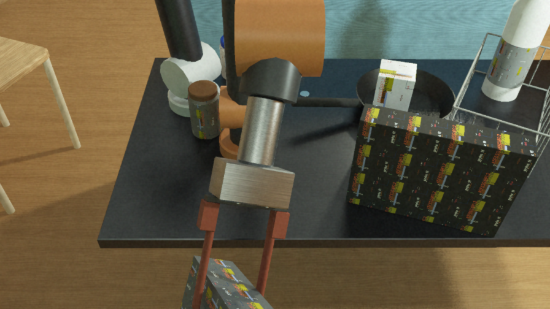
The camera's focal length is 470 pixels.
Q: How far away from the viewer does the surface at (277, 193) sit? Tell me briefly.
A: Estimated at 20.8 inches.
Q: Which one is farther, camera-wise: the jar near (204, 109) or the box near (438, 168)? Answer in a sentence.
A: The jar is further away.
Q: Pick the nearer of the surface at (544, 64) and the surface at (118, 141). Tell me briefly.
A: The surface at (544, 64), it seems.
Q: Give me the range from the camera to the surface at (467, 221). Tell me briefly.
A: 34.9 inches or so.
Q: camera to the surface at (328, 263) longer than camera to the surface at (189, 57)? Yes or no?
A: yes
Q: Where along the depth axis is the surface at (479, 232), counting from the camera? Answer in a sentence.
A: The camera is 35.3 inches from the surface at (479, 232).
